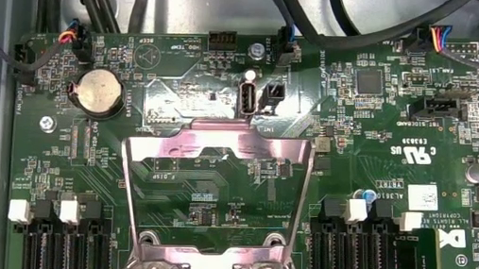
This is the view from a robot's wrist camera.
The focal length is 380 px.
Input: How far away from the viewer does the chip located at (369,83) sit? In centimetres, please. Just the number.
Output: 17
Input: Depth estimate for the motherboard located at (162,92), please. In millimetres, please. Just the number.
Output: 171
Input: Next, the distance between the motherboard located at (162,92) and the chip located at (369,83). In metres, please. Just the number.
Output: 0.10
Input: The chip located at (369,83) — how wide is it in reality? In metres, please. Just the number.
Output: 0.01
